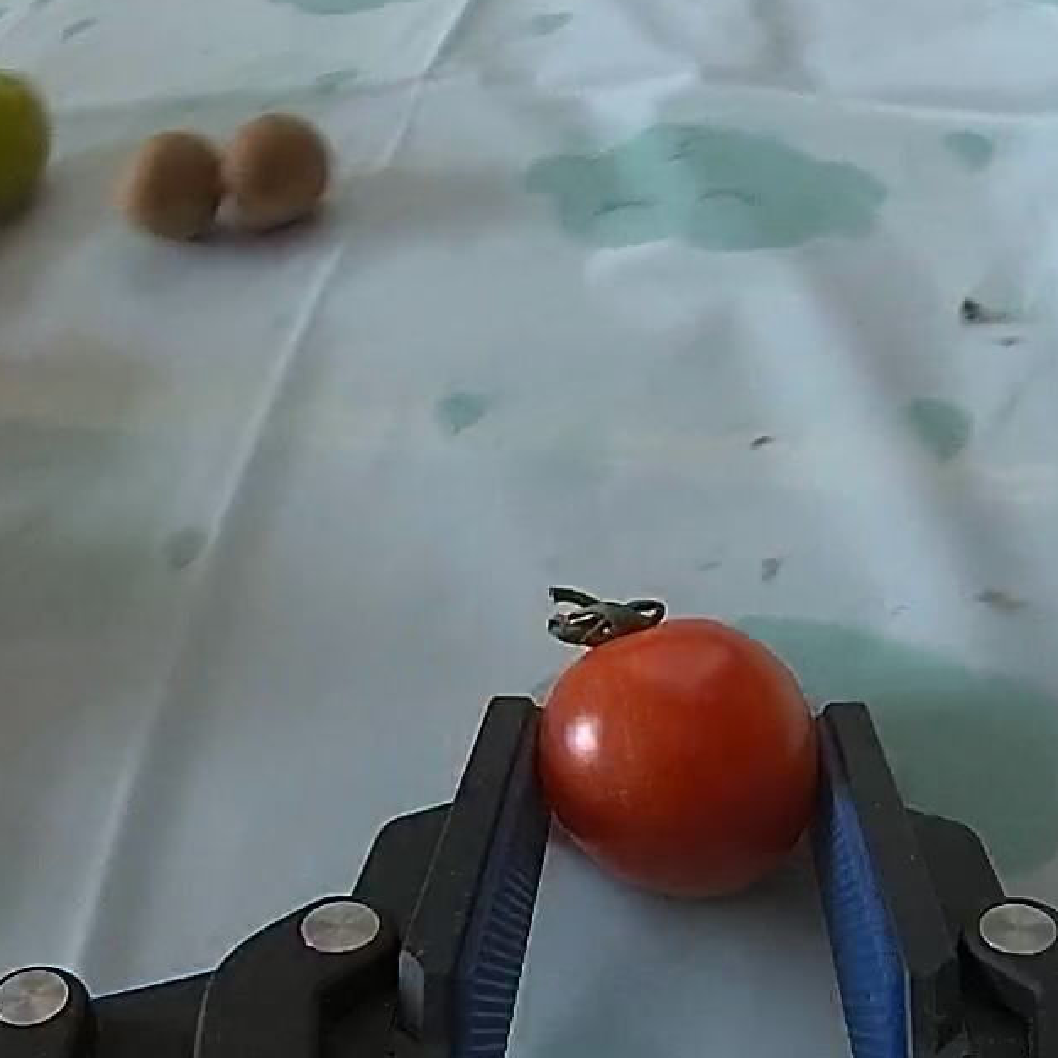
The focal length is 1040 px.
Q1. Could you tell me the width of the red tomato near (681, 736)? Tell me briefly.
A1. Just about 2.9cm.

